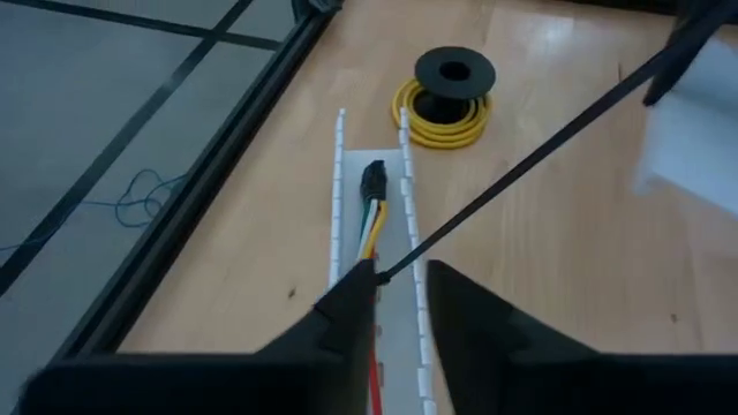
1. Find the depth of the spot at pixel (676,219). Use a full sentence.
The spot at pixel (676,219) has a depth from the camera of 270 mm.
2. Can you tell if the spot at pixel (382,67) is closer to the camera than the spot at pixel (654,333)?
Nope
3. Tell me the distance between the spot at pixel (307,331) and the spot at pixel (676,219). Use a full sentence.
The distance from the spot at pixel (307,331) to the spot at pixel (676,219) is 311 mm.
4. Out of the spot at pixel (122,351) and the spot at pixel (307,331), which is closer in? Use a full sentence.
When the spot at pixel (122,351) and the spot at pixel (307,331) are compared by distance to the camera, the closer is the spot at pixel (307,331).
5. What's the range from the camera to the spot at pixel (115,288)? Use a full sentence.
The spot at pixel (115,288) is at a depth of 237 mm.
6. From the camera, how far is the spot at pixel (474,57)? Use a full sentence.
Measured from the camera, the spot at pixel (474,57) is 319 mm away.
